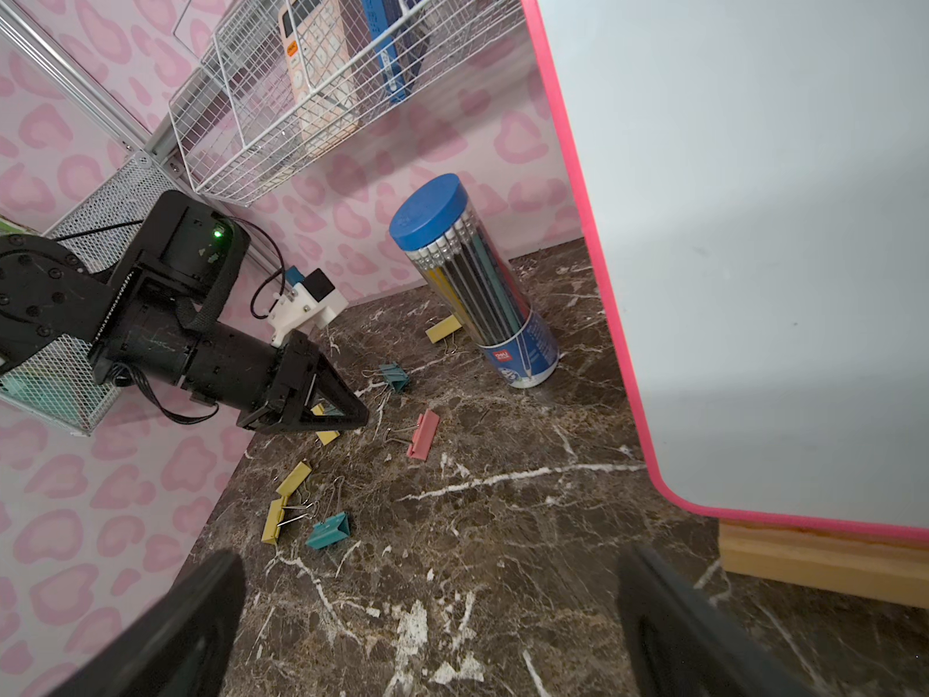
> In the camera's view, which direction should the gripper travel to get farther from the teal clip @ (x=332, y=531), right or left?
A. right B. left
A
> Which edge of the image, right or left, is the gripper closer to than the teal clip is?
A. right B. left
A
